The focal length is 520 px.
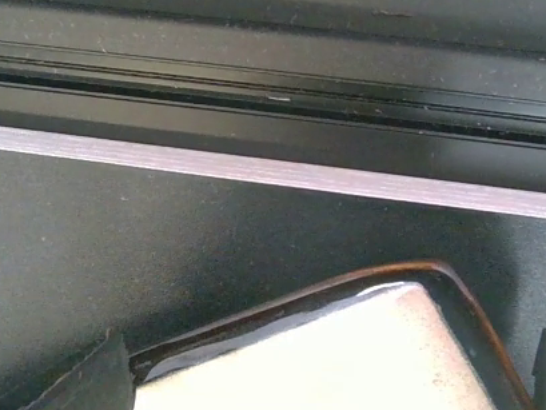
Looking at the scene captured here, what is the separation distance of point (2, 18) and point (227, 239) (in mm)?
72

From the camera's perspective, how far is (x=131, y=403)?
0.101 m

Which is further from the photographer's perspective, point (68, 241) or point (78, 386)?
point (68, 241)

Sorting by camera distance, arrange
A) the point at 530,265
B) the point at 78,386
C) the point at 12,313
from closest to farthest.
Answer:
1. the point at 78,386
2. the point at 530,265
3. the point at 12,313

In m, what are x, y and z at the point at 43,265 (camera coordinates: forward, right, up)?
(0.119, -0.050, -0.013)

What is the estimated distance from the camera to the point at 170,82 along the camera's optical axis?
11.9cm

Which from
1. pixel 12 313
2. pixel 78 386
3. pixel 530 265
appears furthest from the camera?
pixel 12 313

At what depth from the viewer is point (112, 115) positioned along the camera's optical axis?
0.401 ft

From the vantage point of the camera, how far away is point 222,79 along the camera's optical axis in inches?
4.62

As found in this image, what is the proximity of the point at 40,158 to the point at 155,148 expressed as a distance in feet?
0.075

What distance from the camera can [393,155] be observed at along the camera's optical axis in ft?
0.373

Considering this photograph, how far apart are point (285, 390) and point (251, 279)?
0.023 m

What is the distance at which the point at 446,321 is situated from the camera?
94 millimetres

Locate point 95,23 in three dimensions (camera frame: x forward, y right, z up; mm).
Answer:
(117, -39, 40)

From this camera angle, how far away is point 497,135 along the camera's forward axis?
0.111 meters

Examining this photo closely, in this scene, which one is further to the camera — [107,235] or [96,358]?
[107,235]

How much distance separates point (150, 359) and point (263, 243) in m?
0.032

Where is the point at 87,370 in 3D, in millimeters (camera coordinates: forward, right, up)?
(83, -28, -25)

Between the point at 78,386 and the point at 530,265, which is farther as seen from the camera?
the point at 530,265

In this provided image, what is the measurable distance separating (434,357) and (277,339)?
2.9 centimetres

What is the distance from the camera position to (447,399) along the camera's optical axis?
98 millimetres

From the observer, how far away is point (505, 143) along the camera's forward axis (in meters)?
0.110
